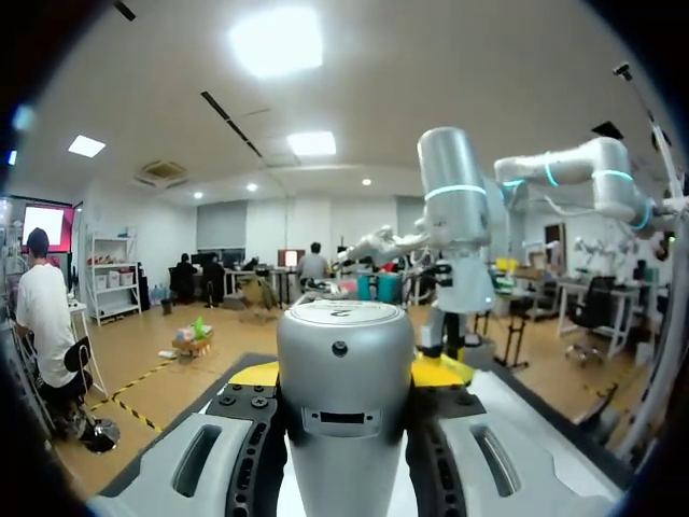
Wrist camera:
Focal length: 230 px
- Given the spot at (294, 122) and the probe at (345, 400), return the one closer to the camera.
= probe at (345, 400)
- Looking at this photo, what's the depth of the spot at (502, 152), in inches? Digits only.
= 100.1
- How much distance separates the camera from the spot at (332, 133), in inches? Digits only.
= 102.0
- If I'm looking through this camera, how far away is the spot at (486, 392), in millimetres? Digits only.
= 350
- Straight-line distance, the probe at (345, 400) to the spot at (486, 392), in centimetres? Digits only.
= 45.0
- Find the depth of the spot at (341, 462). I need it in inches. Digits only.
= 2.4
